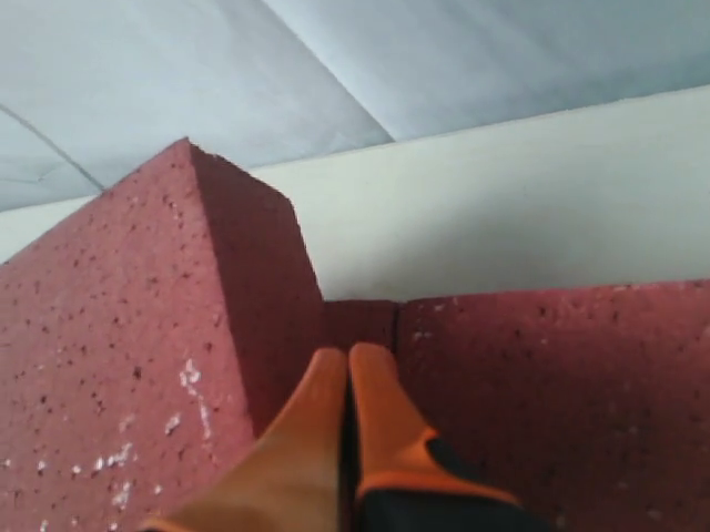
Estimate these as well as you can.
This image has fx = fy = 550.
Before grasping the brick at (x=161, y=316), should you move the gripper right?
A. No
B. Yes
A. No
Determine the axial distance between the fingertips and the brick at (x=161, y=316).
1.4 cm
